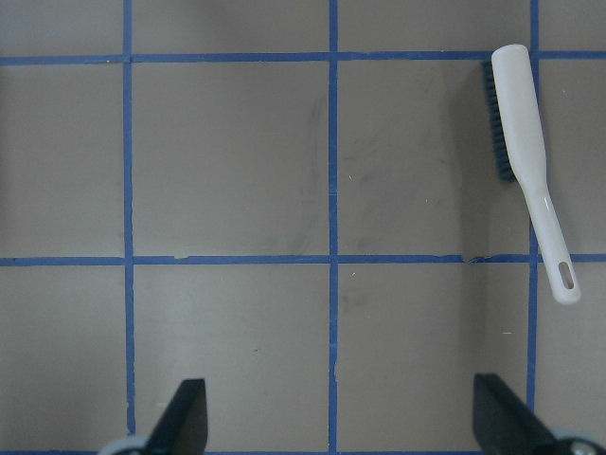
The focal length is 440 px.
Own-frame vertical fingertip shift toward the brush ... up
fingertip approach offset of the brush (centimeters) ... 32
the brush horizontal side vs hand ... right
